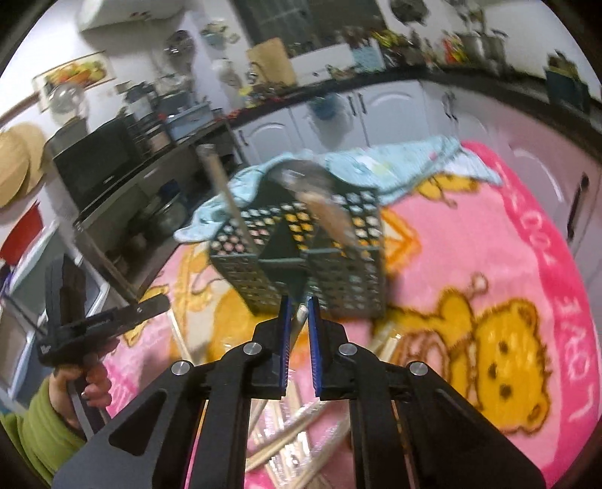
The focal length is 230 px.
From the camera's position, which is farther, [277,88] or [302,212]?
[277,88]

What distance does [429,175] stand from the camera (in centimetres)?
39.0

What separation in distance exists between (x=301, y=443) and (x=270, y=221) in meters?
0.242

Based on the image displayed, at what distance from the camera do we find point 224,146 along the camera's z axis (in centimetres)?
148.2

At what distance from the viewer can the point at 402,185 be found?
1.238 feet

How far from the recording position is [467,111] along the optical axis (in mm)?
547

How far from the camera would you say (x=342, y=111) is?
3.883ft

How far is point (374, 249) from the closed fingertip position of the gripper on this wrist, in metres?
0.074

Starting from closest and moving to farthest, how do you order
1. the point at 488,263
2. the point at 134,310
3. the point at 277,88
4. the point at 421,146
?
1. the point at 134,310
2. the point at 488,263
3. the point at 421,146
4. the point at 277,88

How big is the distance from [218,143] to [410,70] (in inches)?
59.13

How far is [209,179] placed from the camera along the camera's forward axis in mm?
1388

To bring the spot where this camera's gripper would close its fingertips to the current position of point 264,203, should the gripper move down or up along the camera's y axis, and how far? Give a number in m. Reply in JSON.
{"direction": "up", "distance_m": 0.086}

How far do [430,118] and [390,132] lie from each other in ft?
0.894

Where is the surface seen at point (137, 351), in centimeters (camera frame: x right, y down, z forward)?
(-29.3, 18.9, 31.2)

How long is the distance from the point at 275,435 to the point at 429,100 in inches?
56.82

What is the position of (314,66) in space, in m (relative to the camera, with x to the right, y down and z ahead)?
(0.122, -1.430, 1.422)

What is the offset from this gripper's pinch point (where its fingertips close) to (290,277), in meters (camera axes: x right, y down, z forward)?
(-0.010, -0.005, 0.104)

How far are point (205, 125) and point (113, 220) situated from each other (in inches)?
31.73

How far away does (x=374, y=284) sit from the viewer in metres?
0.193

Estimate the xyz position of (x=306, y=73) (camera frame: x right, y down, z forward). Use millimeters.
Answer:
(63, -1398, 1476)

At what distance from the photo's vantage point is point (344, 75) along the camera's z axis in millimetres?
1275

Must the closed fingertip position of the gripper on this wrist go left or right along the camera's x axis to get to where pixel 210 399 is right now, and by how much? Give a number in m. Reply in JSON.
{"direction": "left", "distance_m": 0.027}

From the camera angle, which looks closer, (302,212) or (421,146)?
(302,212)

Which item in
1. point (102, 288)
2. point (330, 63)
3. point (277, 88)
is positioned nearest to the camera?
point (102, 288)

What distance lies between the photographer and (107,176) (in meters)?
0.647

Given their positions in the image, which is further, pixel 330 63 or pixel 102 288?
pixel 330 63

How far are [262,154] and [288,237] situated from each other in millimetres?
1411
